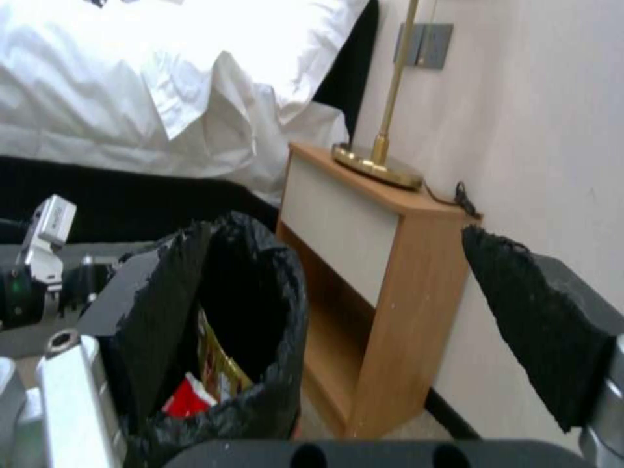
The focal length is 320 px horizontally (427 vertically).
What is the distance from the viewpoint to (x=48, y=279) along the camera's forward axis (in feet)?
1.039

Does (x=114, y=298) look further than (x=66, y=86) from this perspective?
No

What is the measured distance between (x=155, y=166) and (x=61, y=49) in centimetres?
21.3

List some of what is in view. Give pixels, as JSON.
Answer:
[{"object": "yellow packet", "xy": [218, 364]}]

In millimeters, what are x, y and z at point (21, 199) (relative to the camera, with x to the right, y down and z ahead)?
(-567, -54, 612)

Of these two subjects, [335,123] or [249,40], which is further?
[335,123]

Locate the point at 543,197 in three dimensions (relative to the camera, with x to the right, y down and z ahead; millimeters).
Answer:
(490, -61, 672)

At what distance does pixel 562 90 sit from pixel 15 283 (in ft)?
2.950

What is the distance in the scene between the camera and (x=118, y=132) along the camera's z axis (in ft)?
2.054

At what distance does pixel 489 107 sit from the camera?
2.483ft

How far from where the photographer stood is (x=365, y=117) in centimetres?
105.9

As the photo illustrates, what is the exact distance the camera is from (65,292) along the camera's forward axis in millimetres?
328

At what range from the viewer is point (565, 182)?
64.1 centimetres

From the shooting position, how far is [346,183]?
666mm

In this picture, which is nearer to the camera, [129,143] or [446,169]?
[129,143]

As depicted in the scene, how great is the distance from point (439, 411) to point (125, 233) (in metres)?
0.874

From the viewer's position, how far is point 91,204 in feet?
2.251

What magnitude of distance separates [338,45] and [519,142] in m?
0.556
